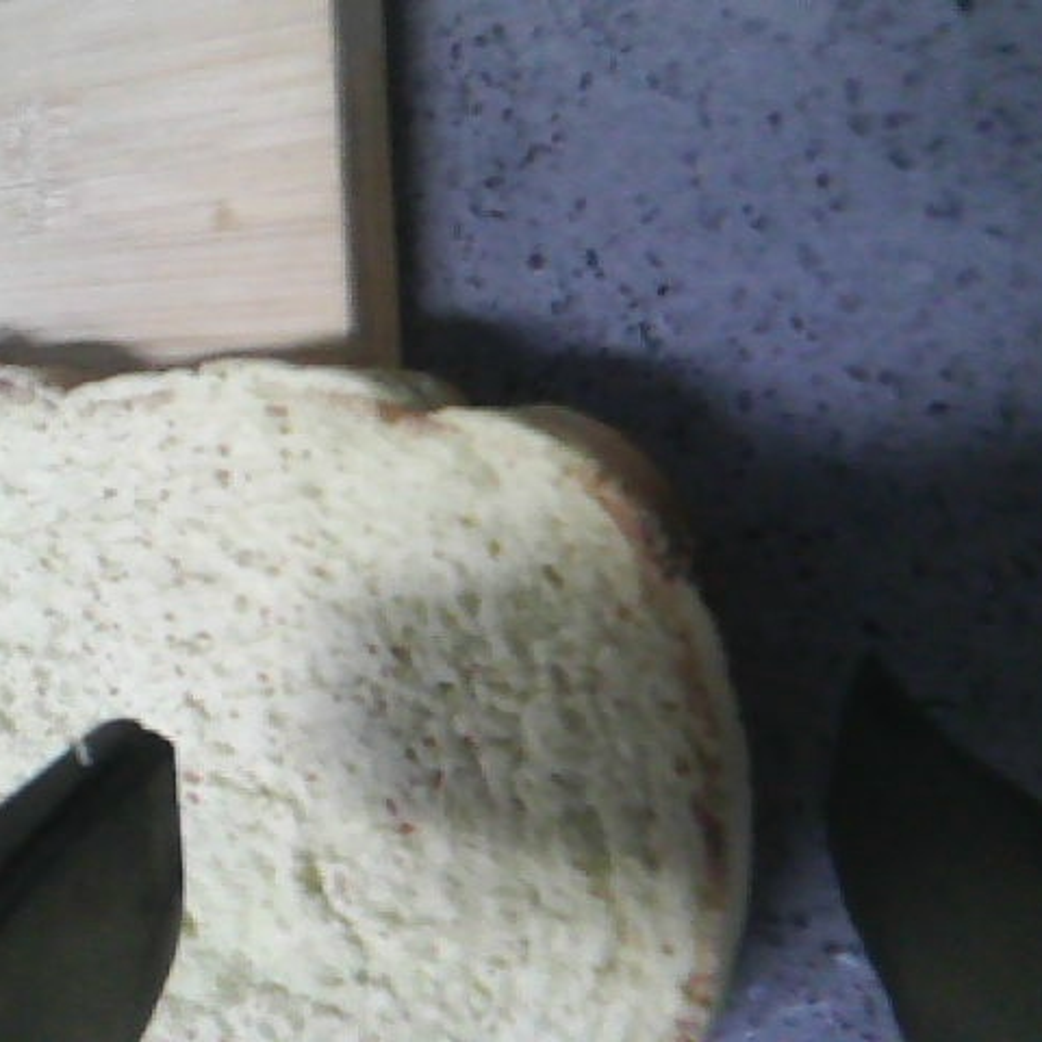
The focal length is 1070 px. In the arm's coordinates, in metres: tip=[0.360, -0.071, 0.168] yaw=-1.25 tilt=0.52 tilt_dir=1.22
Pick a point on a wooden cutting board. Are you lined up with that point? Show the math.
Wooden cutting board: pixel (157, 174)
Spot straight below the gripper: (577, 732)
Gap right in the image: about -0.075 m
Gap up in the image: about 0.084 m
Image right, in the arm's axes = (cos(yaw), sin(yaw)) = (cos(-1.25), sin(-1.25)) = (0.315, -0.949)
Image up, in the arm's axes = (-sin(yaw), cos(yaw)) = (0.949, 0.315)
Move = gap right * image right + gap up * image up = -0.075 * (0.315, -0.949) + 0.084 * (0.949, 0.315) = (0.056, 0.098) m
New position = tip + move = (0.360, -0.071) + (0.056, 0.098) = (0.416, 0.027) m
Length of the move = sqrt(0.056^2 + 0.098^2) = 0.113 m
Lined up (within 0.02 m)? 0.113 >= 0.02, so no
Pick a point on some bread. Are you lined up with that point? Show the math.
Bread: pixel (411, 628)
Spot straight below the gripper: (577, 732)
Gap right in the image: about -0.023 m
Gap up in the image: about 0.013 m
Image right, in the arm's axes = (cos(yaw), sin(yaw)) = (cos(-1.25), sin(-1.25)) = (0.315, -0.949)
Image up, in the arm's axes = (-sin(yaw), cos(yaw)) = (0.949, 0.315)
Move = gap right * image right + gap up * image up = -0.023 * (0.315, -0.949) + 0.013 * (0.949, 0.315) = (0.005, 0.026) m
New position = tip + move = (0.360, -0.071) + (0.005, 0.026) = (0.365, -0.045) m
Length of the move = sqrt(0.005^2 + 0.026^2) = 0.026 m
Lined up (within 0.02 m)? 0.026 >= 0.02, so no
